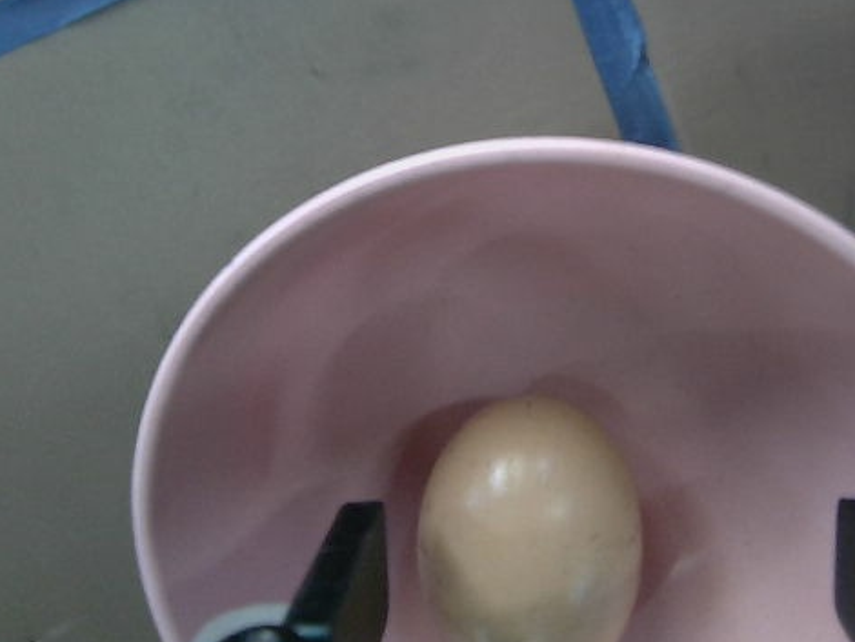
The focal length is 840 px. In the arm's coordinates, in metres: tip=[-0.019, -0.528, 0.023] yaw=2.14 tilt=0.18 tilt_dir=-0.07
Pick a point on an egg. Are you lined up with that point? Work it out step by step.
Egg: at (530, 521)
Where the gripper would land: (606, 530)
Gap right in the image ≈ -0.013 m
Gap up in the image ≈ 0.008 m
Image right, in the arm's axes = (cos(yaw), sin(yaw)) = (cos(2.14), sin(2.14)) = (-0.539, 0.842)
Image up, in the arm's axes = (-sin(yaw), cos(yaw)) = (-0.842, -0.539)
Move = gap right * image right + gap up * image up = -0.013 * (-0.539, 0.842) + 0.008 * (-0.842, -0.539) = (0.000, -0.015) m
Target = tip + move = (-0.019, -0.528) + (0.000, -0.015) = (-0.019, -0.543) m
Distance to move = sqrt(0.000^2 + (-0.015)^2) = 0.015 m
Lined up (within 0.02 m)? 0.015 < 0.02, so yes
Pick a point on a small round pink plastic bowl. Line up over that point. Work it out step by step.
Small round pink plastic bowl: at (768, 375)
Where the gripper would land: (606, 530)
Gap right in the image ≈ 0.030 m
Gap up in the image ≈ 0.028 m
Image right, in the arm's axes = (cos(yaw), sin(yaw)) = (cos(2.14), sin(2.14)) = (-0.539, 0.842)
Image up, in the arm's axes = (-sin(yaw), cos(yaw)) = (-0.842, -0.539)
Move = gap right * image right + gap up * image up = 0.030 * (-0.539, 0.842) + 0.028 * (-0.842, -0.539) = (-0.040, 0.010) m
Target = tip + move = (-0.019, -0.528) + (-0.040, 0.010) = (-0.059, -0.518) m
Distance to move = sqrt((-0.040)^2 + 0.010^2) = 0.041 m
Lined up before moving (within 0.02 m)? 0.041 >= 0.02, so no
